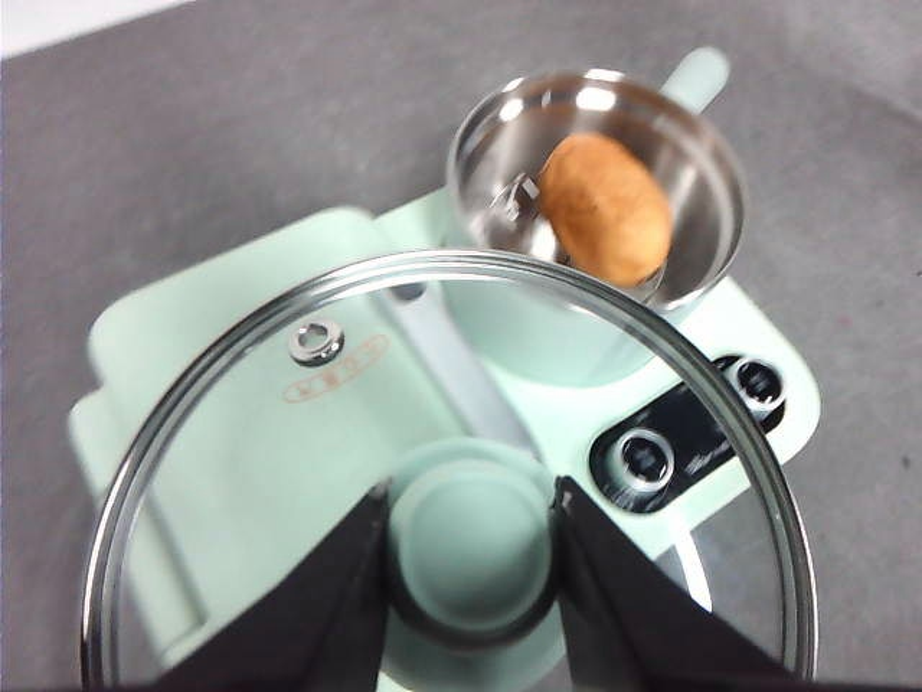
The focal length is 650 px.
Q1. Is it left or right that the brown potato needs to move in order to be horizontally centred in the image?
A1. left

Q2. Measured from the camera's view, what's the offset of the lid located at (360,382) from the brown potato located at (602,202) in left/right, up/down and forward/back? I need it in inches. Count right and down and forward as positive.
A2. (-4.9, 3.7, -0.3)

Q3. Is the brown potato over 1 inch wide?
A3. yes

